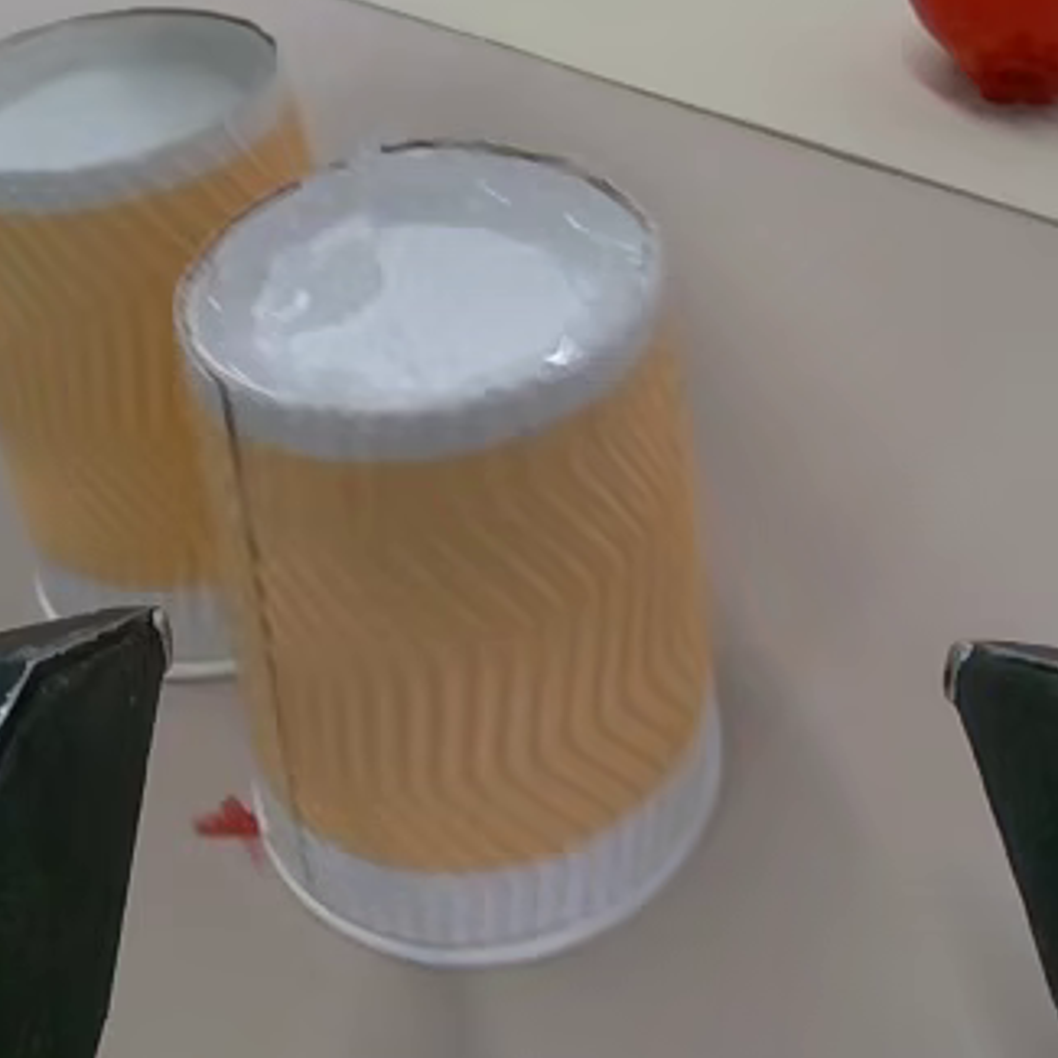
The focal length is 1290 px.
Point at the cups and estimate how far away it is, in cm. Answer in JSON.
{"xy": [460, 574], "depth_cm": 14.2}
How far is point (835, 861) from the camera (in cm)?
18.4
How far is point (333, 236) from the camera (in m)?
0.154
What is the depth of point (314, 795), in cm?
17.3
